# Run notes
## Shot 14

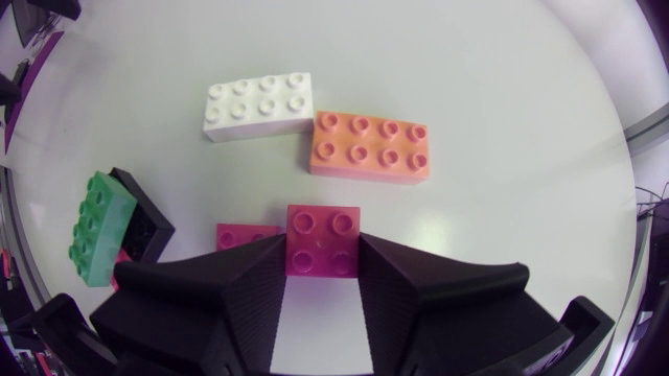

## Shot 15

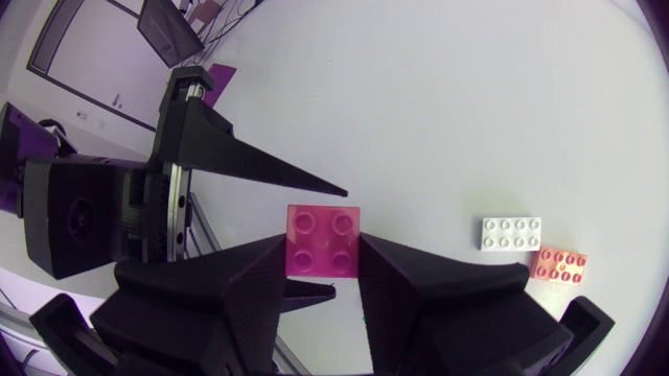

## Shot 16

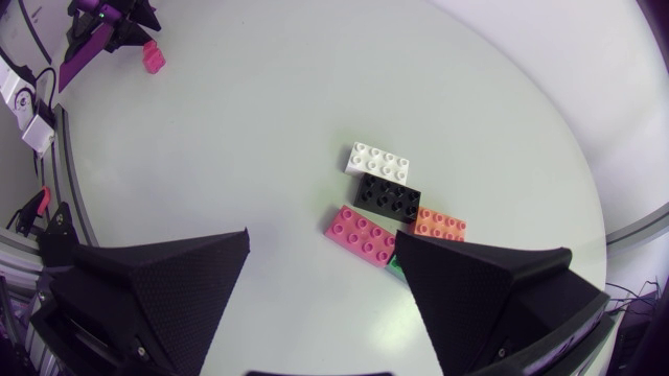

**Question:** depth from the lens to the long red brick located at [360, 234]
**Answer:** ~20.8 cm

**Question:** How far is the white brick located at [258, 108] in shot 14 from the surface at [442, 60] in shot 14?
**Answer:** ~14.9 cm

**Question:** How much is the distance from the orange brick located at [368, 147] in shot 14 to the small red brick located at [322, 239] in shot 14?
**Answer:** ~5.2 cm

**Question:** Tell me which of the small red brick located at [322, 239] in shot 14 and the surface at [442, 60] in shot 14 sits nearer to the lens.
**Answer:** the small red brick located at [322, 239] in shot 14

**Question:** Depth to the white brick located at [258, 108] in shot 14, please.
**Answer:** ~12.3 cm

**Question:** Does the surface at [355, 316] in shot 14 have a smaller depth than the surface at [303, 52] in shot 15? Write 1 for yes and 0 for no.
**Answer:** 1

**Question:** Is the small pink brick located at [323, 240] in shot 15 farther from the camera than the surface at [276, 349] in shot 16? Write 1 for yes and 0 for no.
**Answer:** 0

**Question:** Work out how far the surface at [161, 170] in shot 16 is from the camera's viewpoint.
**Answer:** ~23.1 cm

